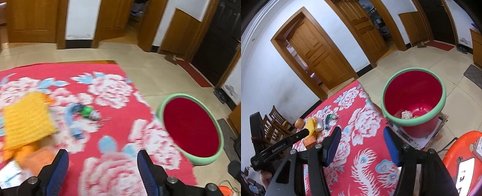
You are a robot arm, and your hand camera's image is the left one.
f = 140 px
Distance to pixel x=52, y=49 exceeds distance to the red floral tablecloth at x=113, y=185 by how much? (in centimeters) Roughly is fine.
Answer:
138 cm behind.
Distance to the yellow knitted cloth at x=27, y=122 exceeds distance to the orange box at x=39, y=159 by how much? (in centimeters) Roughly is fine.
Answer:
4 cm behind.
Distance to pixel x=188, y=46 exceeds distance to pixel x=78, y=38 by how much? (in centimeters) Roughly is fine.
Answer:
81 cm behind.
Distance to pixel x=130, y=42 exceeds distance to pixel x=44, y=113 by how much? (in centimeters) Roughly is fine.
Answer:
218 cm behind.
